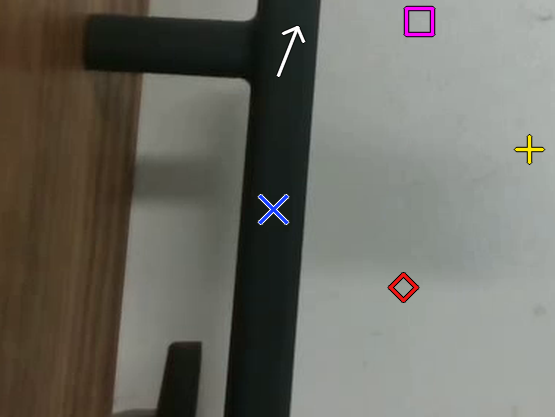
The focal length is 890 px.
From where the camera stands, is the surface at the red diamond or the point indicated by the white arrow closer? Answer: The point indicated by the white arrow.
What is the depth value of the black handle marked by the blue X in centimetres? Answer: 21.8 cm.
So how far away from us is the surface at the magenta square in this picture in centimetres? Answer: 28.6 cm.
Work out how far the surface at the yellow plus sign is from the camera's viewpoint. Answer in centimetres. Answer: 27.8 cm.
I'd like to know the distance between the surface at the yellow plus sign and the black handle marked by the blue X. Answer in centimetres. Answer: 10.1 cm.
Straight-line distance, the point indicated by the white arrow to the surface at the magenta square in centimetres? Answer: 7.8 cm.
